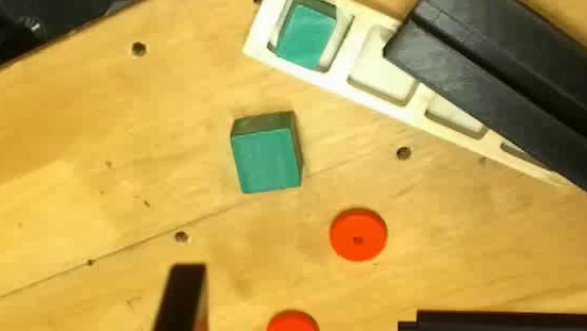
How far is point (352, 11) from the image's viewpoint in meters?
0.45

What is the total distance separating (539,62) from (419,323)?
20.7cm

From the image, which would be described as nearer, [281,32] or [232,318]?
[281,32]

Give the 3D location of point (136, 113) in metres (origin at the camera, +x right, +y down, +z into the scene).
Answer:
(-0.101, -0.033, 0.497)

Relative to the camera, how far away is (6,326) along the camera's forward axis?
1.909ft

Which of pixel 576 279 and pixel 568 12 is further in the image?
pixel 576 279

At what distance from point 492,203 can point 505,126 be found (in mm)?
75

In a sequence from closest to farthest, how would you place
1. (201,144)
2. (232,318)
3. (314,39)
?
(314,39) < (201,144) < (232,318)

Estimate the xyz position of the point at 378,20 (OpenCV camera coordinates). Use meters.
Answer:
(0.048, -0.082, 0.449)

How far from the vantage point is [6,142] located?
51.3cm

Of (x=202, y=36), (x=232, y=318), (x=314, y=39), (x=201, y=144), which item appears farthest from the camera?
(x=232, y=318)

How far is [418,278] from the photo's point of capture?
54.1cm

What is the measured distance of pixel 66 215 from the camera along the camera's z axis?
0.54m

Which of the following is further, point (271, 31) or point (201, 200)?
point (201, 200)

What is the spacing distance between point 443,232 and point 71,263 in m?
0.26

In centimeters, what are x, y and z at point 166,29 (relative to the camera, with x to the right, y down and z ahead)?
(-7.7, -8.2, 47.1)

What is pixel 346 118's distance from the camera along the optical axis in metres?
0.49

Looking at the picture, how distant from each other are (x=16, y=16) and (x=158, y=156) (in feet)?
3.47

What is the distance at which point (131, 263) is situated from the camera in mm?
550

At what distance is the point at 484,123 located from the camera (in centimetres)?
45.4

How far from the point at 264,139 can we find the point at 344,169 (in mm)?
65

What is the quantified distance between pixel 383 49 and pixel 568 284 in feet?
0.72

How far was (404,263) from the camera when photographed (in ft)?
1.76
